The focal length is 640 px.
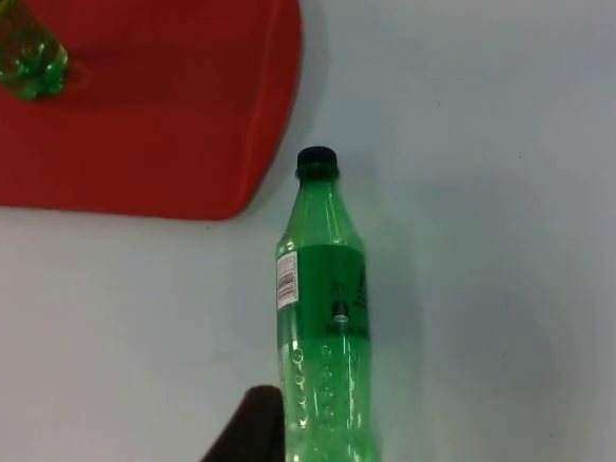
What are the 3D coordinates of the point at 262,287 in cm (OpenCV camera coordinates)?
(-3.4, 4.2, 47.7)

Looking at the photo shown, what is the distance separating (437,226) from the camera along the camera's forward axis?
0.477 metres

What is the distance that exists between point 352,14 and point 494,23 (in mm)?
120

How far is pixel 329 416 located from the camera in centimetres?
37.7

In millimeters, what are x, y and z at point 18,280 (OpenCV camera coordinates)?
(-228, 39, 510)

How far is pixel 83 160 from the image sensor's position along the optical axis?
1.785ft

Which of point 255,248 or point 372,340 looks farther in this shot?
point 255,248

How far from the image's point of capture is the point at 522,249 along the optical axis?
1.509 ft

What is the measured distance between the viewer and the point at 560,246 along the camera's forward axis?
1.499ft

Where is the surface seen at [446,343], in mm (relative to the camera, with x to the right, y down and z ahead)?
(95, 77, 440)

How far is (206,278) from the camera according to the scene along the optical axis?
0.487 m

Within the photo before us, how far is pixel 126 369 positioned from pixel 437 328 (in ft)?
0.740

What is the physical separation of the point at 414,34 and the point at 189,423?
36.4 centimetres

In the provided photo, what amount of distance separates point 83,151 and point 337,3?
25.5 cm

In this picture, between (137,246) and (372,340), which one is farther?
(137,246)

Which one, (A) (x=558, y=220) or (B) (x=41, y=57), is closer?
(A) (x=558, y=220)

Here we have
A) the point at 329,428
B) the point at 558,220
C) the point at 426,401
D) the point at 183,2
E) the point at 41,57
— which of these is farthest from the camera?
the point at 183,2

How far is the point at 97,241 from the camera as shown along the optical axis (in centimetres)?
51.5

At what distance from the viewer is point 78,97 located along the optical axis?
0.573 m

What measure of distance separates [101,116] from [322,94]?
190mm

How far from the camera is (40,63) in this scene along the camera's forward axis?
1.802 feet

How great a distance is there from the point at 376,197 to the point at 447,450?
0.191 m

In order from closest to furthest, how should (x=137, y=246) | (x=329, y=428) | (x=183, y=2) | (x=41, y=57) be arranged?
(x=329, y=428) → (x=137, y=246) → (x=41, y=57) → (x=183, y=2)
